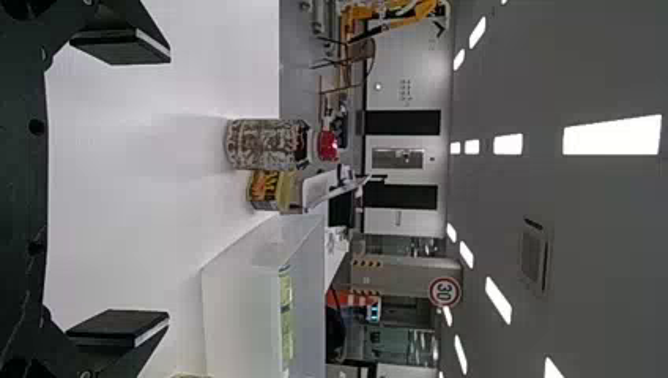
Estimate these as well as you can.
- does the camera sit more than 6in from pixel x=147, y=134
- Yep
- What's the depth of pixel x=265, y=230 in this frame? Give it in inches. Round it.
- It's 20in away.
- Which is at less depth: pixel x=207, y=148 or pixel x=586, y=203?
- Pixel x=207, y=148 is closest.
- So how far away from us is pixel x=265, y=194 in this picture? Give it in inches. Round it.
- It's about 19in away.
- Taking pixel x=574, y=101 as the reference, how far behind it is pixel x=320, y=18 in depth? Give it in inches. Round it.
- 32in behind.
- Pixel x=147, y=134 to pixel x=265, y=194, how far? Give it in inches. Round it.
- Best guess: 8in.
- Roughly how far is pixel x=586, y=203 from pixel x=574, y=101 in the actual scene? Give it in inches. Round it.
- roughly 39in
